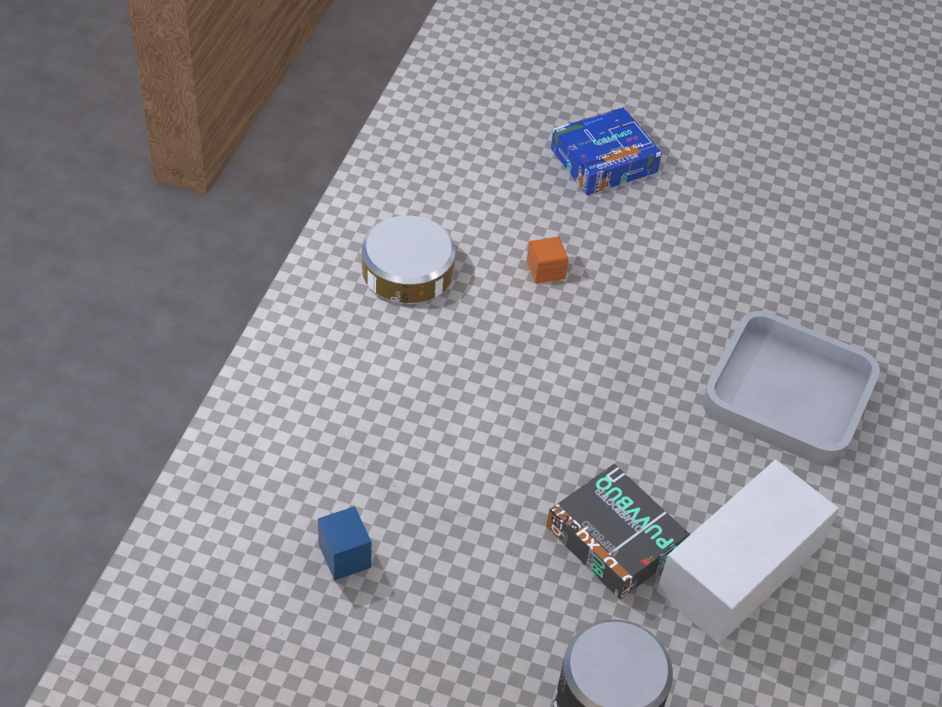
* **distance the box at (616, 530) to the can at (408, 259):** 0.32 m
* **farther one between the can at (408, 259) and the block at (345, 543):** The can
* **the cube at (547, 259) z distance from camera:** 1.33 m
* **the cube at (547, 259) to point (138, 203) dist:** 1.24 m
* **point (248, 291) depth (from camera):** 2.29 m
* **3D dist point (248, 291) to the block at (345, 543):** 1.23 m
